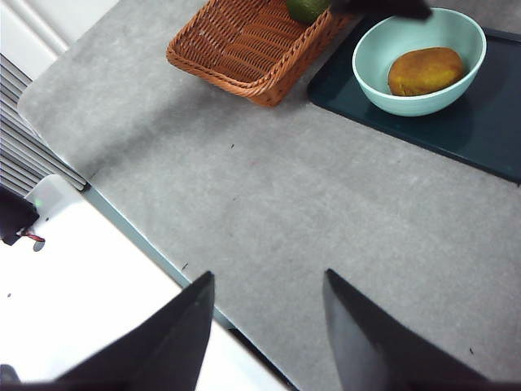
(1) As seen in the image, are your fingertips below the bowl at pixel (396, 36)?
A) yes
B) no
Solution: A) yes
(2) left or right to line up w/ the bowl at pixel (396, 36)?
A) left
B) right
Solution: B) right
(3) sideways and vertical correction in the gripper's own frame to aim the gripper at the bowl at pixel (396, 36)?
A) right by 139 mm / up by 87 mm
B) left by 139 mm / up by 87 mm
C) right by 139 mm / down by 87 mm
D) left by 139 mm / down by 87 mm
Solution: A) right by 139 mm / up by 87 mm
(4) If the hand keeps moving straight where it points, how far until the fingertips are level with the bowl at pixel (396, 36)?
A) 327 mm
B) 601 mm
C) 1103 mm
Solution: A) 327 mm
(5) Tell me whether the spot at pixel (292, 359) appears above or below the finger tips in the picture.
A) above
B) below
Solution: B) below
